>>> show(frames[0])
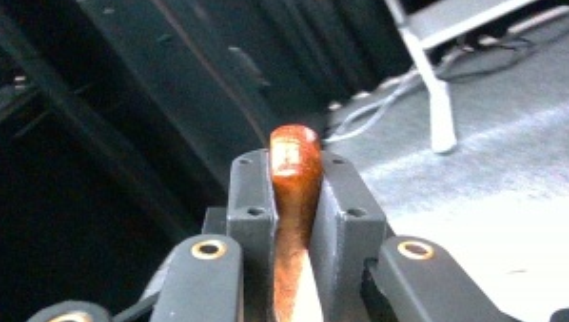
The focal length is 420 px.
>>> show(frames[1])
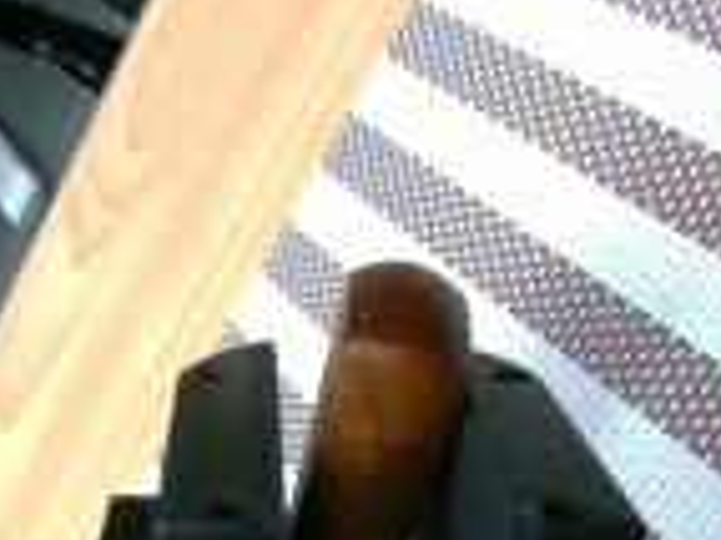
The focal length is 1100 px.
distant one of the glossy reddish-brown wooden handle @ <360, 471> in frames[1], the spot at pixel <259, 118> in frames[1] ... the spot at pixel <259, 118> in frames[1]
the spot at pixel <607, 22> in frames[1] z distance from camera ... 0.17 m
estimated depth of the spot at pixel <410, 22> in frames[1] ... 0.20 m
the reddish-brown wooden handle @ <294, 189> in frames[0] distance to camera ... 0.09 m
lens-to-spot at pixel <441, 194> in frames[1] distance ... 0.18 m
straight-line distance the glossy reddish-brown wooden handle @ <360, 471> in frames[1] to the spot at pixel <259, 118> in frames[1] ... 0.14 m
